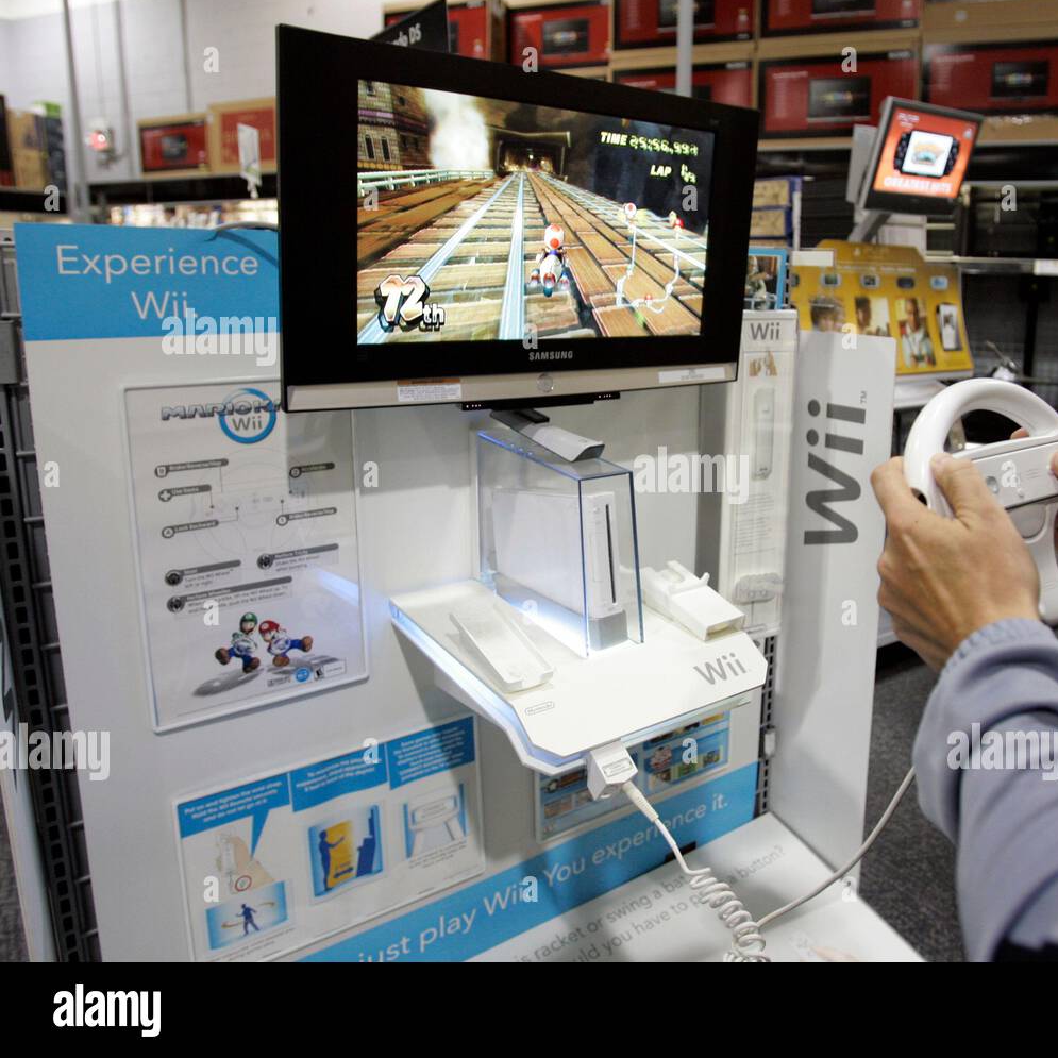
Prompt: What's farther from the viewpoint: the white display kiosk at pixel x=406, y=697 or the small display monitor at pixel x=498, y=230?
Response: the white display kiosk

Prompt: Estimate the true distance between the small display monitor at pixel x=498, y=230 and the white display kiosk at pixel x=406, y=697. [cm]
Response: 58.0cm

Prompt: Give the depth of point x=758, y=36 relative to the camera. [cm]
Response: 408.1cm

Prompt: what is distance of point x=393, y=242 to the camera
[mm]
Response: 1126mm

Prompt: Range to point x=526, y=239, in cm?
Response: 121.8cm

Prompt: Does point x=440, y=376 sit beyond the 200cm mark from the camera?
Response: no

